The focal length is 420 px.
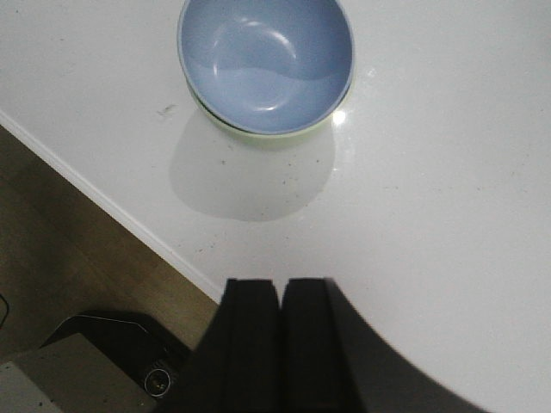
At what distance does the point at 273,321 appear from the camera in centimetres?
9.4

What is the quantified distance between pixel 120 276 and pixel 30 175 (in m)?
0.395

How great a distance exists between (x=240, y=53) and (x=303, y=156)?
104 mm

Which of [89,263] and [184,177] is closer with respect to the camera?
[184,177]

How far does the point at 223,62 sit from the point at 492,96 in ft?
0.815

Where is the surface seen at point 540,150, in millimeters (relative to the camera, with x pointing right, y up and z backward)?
(235, 41, -375)

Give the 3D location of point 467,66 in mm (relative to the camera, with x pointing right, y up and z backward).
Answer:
(185, 124, -407)

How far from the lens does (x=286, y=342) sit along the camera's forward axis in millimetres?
91

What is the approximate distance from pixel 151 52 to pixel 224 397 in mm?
394

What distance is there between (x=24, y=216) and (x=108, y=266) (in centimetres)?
27.6

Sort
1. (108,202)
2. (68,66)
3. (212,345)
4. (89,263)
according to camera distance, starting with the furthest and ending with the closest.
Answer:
(89,263) → (68,66) → (108,202) → (212,345)

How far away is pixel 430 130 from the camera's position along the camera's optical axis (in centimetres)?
38.2

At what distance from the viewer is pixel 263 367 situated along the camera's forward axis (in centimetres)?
8.0

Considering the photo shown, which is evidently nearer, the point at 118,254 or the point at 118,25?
the point at 118,25

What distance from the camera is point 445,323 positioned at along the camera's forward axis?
322 mm

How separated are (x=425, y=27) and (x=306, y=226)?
0.795 ft

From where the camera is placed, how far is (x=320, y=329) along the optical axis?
9.3cm

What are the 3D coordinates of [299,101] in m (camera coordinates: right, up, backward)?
(0.023, 0.082, -0.367)

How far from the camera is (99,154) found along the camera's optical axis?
37.1cm

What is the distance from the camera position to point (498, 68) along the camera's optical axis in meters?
0.407

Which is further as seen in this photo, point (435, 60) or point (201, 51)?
point (435, 60)

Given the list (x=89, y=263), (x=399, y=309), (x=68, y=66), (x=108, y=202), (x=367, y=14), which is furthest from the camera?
(x=89, y=263)

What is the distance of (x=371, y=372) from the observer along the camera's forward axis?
0.078 meters
